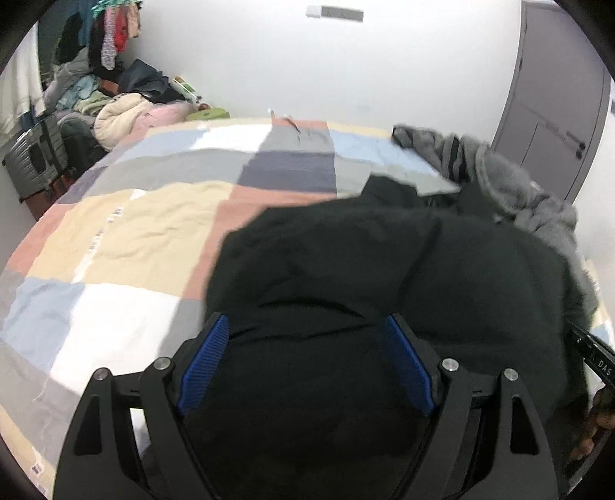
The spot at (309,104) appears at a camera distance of 1343 millimeters.
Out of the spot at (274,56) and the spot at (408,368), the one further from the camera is the spot at (274,56).
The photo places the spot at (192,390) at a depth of 66 millimeters.
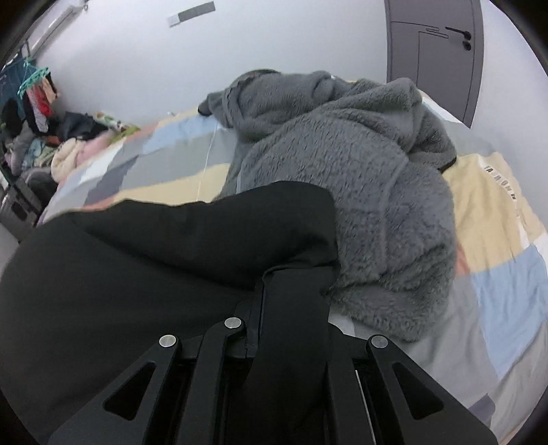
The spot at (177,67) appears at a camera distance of 1078 millimeters.
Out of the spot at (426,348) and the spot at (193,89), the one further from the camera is the spot at (193,89).
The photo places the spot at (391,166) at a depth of 166 millimeters.
